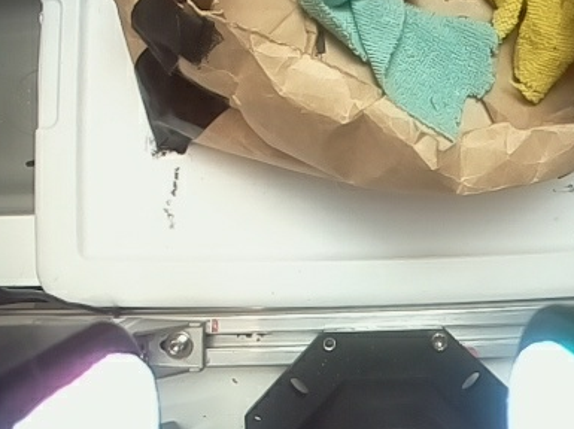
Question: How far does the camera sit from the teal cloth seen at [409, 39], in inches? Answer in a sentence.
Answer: Measured from the camera, the teal cloth seen at [409, 39] is 11.5 inches away.

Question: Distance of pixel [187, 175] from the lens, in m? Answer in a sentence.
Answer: Pixel [187, 175] sits 0.318 metres from the camera.

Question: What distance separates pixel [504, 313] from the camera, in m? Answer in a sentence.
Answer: From where the picture was taken, pixel [504, 313] is about 0.296 metres away.

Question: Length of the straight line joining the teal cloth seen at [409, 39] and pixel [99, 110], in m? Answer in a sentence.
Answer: The vector from the teal cloth seen at [409, 39] to pixel [99, 110] has a length of 0.205 metres.

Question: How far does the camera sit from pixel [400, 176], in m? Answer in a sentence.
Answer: The camera is separated from pixel [400, 176] by 0.192 metres.

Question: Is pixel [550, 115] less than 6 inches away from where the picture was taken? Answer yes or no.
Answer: no

